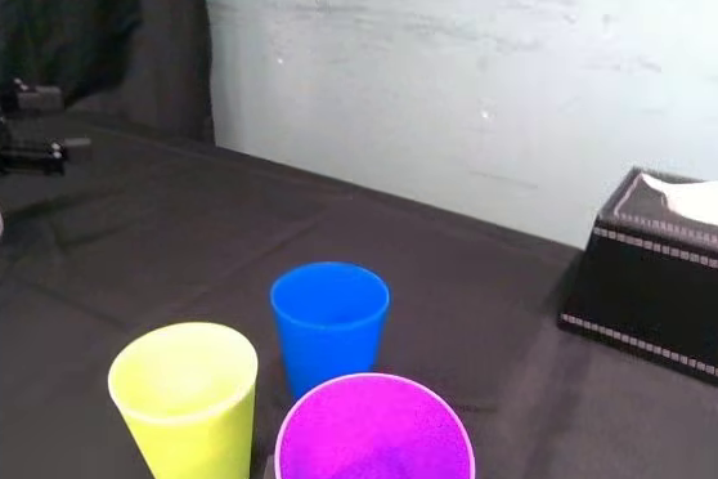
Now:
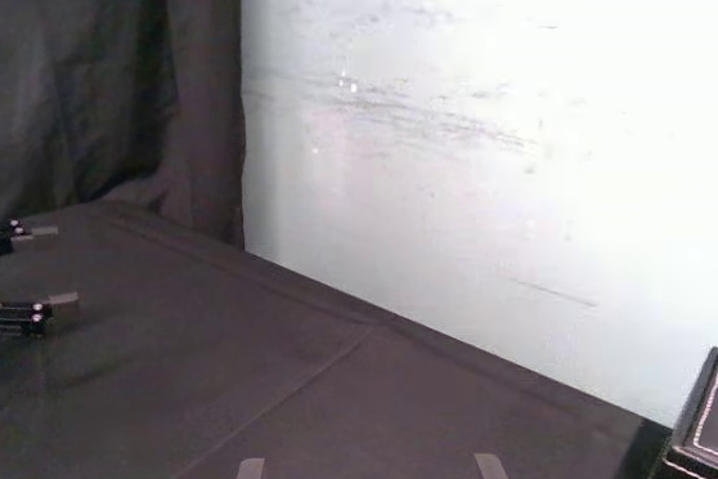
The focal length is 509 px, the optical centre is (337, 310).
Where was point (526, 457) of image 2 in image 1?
[487, 274]
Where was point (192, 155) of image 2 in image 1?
[158, 64]
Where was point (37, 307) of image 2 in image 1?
[55, 146]
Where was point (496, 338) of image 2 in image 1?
hidden
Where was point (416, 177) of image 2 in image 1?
[378, 79]
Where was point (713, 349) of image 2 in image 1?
[633, 168]
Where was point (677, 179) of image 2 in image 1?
[610, 62]
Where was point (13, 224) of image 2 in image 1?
[17, 82]
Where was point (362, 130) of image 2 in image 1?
[325, 36]
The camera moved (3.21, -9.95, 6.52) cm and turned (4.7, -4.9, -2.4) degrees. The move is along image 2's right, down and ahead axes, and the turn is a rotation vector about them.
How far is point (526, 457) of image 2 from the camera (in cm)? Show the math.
In image 1: (487, 274)
Lens distortion: small
Corrected for the turn = (487, 274) rotated by (-4.7, 4.9, 2.4) degrees = (536, 323)
Shift in y = 323 − 457 = -134 px
Pixels from centre = 323 − 310 = 13 px
Depth = (focal length × move down − pixels from centre × move ahead) / shift = (509 × (-9.95) − 13 × 6.52) / (-134) = (-5064.55 − 84.76) / (-134) = -5149.31 / (-134) = 38.4 cm
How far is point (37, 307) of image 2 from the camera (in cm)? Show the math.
In image 1: (55, 146)
Lens distortion: small
Corrected for the turn = (55, 146) rotated by (-4.7, 4.9, 2.4) degrees = (121, 187)
Shift in y = 187 − 307 = -120 px
Pixels from centre = 187 − 310 = -123 px
Depth = (focal length × move down − pixels from centre × move ahead) / shift = (509 × (-9.95) − (-123) × 6.52) / (-120) = (-5064.55 − (-801.96)) / (-120) = -4262.59 / (-120) = 35.5 cm
